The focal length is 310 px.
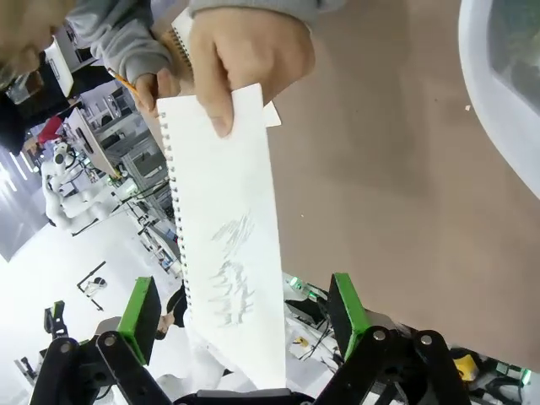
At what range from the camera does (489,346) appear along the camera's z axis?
1.110ft

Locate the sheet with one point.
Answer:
(225,252)

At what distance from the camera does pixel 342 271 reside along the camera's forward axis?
0.518m

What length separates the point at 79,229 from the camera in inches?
85.49

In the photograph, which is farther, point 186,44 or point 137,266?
point 137,266

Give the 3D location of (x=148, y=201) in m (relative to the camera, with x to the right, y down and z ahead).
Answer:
(-0.943, -0.062, 2.250)

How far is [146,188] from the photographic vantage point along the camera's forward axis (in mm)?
2190

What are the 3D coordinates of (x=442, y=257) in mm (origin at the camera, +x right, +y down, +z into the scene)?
(206, 58, 325)

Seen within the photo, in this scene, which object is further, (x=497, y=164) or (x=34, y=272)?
(x=34, y=272)

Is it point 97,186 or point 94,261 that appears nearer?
point 97,186

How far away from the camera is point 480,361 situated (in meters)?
0.565

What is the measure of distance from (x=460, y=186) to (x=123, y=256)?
115.46 inches

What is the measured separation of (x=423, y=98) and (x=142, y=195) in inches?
88.58

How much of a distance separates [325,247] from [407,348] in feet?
1.384

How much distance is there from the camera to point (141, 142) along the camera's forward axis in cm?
226.5

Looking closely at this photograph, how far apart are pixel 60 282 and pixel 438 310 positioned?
314.2 cm

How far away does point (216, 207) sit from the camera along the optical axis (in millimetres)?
211

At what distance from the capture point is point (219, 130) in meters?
0.183
